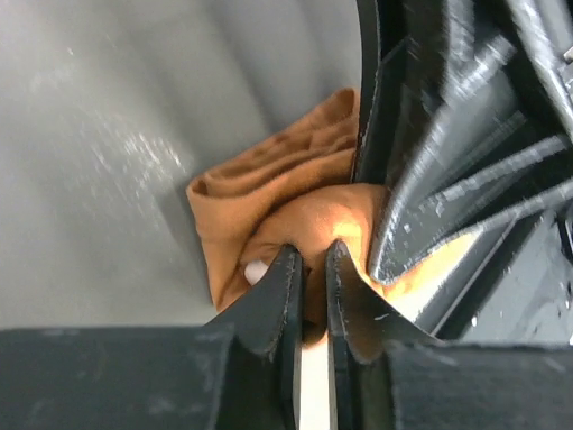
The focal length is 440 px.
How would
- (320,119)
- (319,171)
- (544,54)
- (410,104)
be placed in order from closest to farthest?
(544,54), (410,104), (319,171), (320,119)

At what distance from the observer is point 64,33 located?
132 mm

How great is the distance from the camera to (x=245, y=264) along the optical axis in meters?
0.151

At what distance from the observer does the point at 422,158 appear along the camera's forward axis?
124 mm

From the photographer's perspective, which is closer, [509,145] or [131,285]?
[509,145]

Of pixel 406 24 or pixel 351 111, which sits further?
pixel 351 111

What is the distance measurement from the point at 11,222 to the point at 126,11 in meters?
0.074

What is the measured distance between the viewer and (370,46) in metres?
0.131

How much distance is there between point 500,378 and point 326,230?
10.5cm

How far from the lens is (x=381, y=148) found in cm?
14.4

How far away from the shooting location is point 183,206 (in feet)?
0.519

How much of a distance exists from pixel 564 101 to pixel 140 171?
12.8 centimetres

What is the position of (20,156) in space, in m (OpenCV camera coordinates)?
(-0.076, -0.017, 0.128)

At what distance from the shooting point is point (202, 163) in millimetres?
161

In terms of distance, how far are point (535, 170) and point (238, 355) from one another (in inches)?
5.05

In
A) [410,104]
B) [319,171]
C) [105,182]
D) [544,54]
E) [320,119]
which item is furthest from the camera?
[320,119]

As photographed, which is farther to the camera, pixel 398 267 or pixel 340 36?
pixel 340 36

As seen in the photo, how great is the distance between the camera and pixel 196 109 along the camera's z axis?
0.159 metres

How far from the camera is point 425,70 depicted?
10.9cm

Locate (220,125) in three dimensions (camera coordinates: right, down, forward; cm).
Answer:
(-2.5, -3.4, 16.5)

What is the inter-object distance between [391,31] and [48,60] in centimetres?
10.0

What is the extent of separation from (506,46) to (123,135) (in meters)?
0.115

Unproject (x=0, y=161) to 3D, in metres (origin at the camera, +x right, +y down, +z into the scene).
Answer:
(-0.080, -0.015, 0.126)
